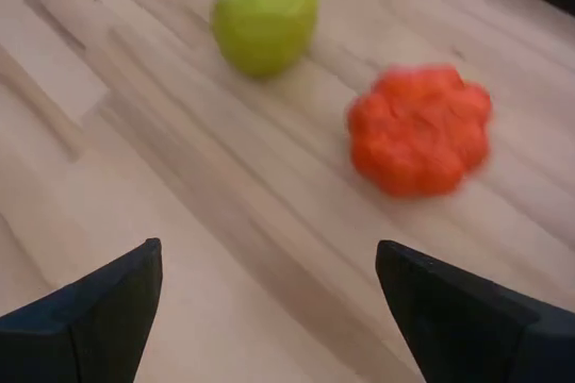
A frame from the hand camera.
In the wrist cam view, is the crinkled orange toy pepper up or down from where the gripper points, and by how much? up by 1.1 inches
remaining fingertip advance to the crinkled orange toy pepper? 3.3 inches
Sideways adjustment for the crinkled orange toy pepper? right by 3.2 inches
